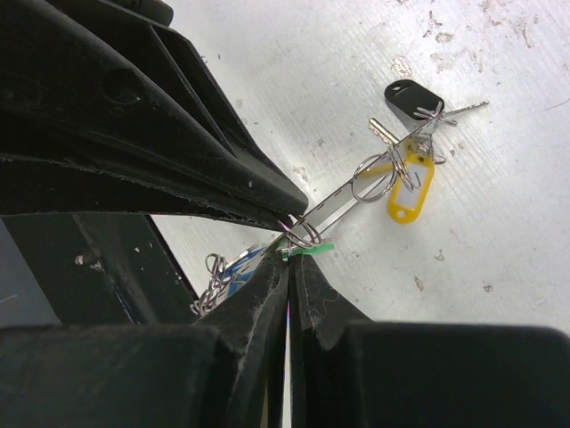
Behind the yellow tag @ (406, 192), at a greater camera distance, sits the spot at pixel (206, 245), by 1.9 in.
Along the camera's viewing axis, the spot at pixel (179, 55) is 5.5 in out.
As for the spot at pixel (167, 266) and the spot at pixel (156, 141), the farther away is the spot at pixel (167, 266).
